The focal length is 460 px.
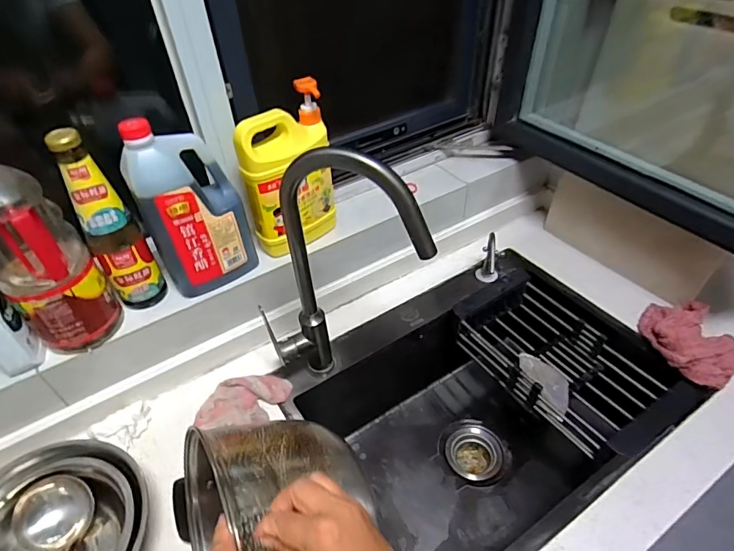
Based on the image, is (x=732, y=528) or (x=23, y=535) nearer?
(x=23, y=535)

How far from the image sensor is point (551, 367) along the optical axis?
834mm

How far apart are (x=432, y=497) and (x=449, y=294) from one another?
1.268 feet

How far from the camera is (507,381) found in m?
0.797

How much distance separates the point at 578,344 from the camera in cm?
84.8

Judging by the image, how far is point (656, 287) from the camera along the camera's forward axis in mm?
863

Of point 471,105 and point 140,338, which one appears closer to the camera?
point 140,338

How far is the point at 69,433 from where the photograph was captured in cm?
65.4

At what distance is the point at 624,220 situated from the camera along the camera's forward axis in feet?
2.722

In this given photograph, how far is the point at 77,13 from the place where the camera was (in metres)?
1.234

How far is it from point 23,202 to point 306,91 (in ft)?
1.274

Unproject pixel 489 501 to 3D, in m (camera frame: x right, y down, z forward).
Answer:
(0.213, 0.396, 0.775)

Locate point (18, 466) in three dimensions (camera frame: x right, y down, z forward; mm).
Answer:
(-426, 235, 531)

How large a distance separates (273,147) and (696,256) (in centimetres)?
70.7

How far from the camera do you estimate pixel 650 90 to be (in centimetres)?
121.1

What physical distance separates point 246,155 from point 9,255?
0.316 meters

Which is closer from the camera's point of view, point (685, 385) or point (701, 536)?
point (685, 385)

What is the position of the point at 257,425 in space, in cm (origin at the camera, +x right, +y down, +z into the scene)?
(-11.3, 15.6, 45.8)

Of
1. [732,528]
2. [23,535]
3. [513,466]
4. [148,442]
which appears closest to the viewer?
[23,535]

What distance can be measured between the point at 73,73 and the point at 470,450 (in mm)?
1219

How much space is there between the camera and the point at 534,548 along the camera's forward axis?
555 mm

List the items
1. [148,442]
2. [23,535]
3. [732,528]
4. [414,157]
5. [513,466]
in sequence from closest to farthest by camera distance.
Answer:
[23,535] → [148,442] → [513,466] → [414,157] → [732,528]
